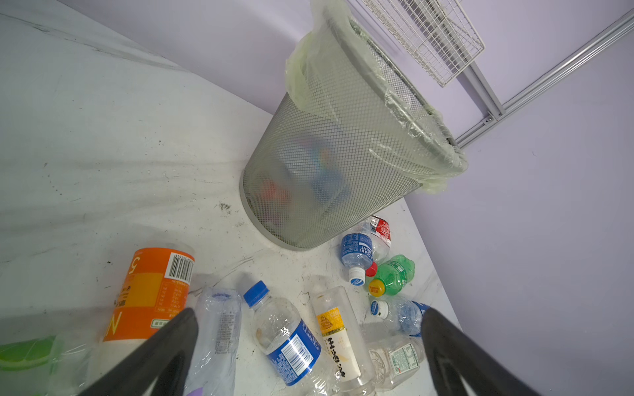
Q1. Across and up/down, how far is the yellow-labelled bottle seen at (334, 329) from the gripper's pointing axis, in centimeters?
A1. right by 3.3 cm; down by 22.6 cm

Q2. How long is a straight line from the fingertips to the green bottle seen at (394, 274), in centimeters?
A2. approximately 43.3 cm

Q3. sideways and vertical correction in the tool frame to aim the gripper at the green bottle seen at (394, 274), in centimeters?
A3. right by 17.6 cm; down by 26.8 cm

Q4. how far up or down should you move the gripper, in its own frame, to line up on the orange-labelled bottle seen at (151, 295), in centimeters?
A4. down by 8.2 cm

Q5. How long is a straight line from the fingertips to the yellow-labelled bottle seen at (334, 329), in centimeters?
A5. approximately 27.2 cm

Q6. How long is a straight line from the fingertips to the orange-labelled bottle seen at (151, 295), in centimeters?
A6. approximately 18.9 cm

